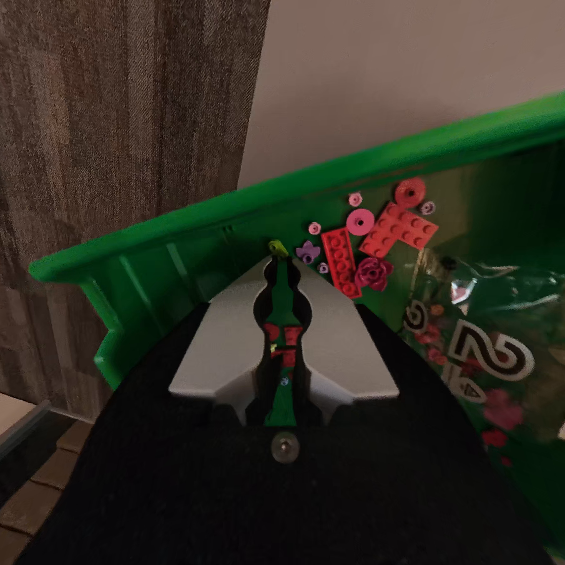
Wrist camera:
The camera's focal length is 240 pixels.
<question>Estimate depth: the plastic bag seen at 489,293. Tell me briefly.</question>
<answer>0.126 metres or so.</answer>
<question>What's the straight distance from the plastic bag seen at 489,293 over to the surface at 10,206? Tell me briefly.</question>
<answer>The distance is about 1.715 metres.</answer>
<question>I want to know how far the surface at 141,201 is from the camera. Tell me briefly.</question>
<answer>I'd say 0.984 metres.</answer>
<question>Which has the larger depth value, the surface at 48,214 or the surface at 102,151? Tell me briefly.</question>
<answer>That would be the surface at 48,214.</answer>
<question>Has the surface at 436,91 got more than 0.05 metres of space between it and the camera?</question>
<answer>yep</answer>
